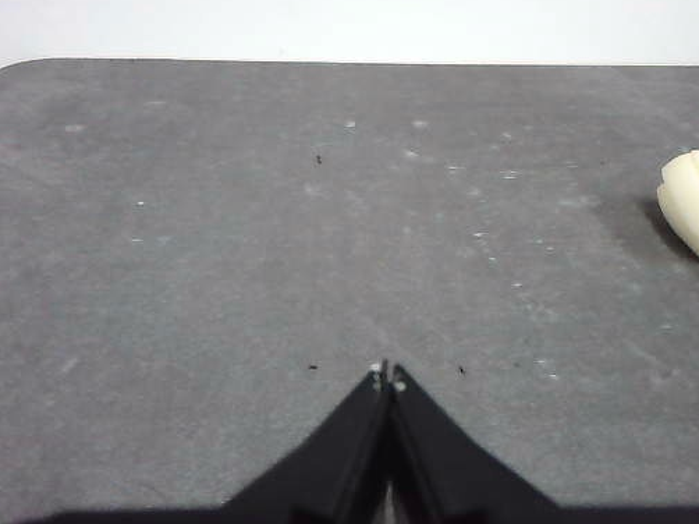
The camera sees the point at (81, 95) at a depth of 0.61 m.
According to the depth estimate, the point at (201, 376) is 0.30 m from the camera.
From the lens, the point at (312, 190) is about 0.46 m away.
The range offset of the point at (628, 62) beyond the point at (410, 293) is 0.36 m.
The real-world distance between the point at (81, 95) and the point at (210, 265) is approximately 0.33 m.
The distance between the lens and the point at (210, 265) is 0.37 m.
